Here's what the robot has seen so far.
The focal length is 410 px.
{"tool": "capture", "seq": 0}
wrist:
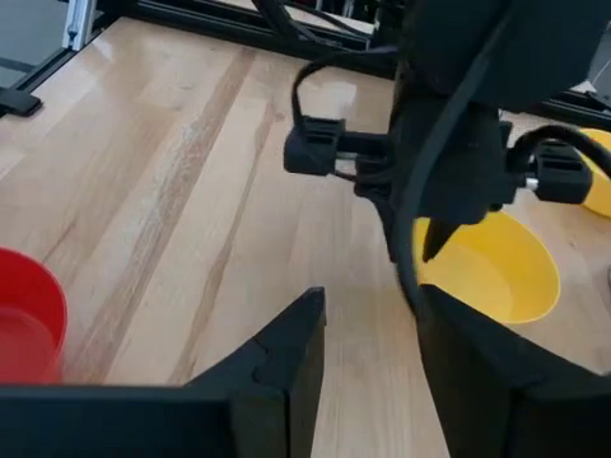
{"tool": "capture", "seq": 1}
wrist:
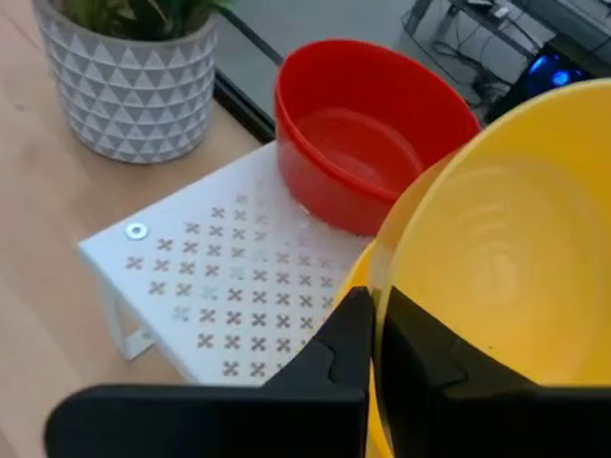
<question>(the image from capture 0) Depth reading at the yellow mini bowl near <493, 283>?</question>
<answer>33.2 centimetres</answer>
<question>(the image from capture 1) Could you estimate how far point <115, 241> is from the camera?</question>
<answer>19.1 centimetres</answer>
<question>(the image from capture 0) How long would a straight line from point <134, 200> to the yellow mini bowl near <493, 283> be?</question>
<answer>30.1 centimetres</answer>
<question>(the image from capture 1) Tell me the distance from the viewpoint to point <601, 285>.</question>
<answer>14.4 centimetres</answer>
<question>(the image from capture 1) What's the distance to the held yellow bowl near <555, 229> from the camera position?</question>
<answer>13.9 centimetres</answer>
